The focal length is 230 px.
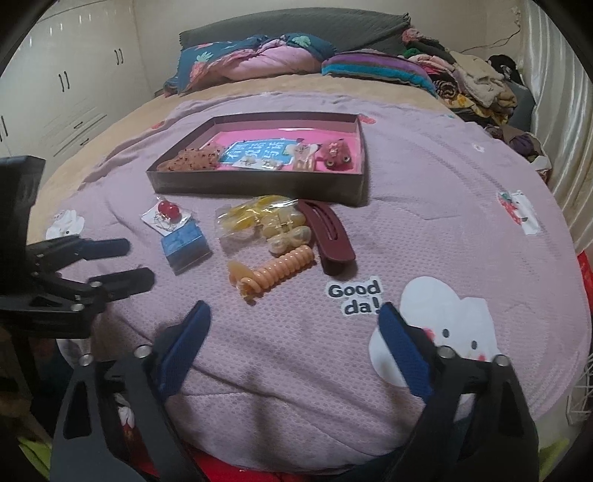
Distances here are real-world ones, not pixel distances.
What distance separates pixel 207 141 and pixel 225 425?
46.5cm

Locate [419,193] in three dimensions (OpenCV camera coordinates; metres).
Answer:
(0.155, -0.063, 0.248)

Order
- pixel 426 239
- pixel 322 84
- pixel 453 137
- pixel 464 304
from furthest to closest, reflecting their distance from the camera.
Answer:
1. pixel 322 84
2. pixel 453 137
3. pixel 426 239
4. pixel 464 304

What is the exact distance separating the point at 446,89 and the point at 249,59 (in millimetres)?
1280

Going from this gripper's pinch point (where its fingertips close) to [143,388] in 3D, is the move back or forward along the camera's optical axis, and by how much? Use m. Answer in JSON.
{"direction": "back", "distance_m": 0.082}

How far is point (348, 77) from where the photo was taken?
3.032 ft

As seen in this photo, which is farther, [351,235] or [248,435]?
[351,235]

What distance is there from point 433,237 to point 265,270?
171 mm

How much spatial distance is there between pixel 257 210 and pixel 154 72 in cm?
300.5

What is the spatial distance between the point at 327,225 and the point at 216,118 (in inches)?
15.05

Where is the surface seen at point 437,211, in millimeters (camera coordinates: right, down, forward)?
(167, -38, 227)

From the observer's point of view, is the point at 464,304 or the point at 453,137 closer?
the point at 464,304

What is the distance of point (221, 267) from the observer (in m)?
0.203

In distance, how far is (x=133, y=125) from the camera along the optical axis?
747mm

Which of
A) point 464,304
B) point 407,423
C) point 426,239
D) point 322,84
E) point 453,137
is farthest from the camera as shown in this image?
point 322,84

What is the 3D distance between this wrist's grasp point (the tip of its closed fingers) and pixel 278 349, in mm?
49

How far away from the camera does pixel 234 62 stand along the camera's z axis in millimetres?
968

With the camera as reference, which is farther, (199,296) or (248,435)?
(199,296)

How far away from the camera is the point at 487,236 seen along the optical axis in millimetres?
199

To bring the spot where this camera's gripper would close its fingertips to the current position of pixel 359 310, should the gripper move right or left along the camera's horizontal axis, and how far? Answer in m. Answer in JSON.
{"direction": "right", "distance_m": 0.050}

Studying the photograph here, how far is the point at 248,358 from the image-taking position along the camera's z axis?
0.152 metres

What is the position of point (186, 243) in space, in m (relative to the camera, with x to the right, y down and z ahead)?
(-0.100, 0.000, 0.195)

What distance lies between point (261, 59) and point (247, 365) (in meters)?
1.433

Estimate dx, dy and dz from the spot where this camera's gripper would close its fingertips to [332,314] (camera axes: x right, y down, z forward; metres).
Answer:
(0.029, 0.018, 0.041)

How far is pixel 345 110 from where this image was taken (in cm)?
47.0

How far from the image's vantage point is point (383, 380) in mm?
136

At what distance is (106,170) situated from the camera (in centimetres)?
38.4
